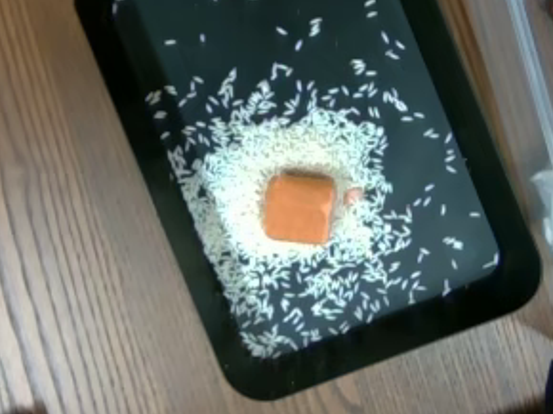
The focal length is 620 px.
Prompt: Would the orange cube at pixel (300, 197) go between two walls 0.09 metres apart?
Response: Yes.

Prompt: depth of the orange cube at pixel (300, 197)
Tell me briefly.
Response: From the lens, the orange cube at pixel (300, 197) is about 0.355 metres away.

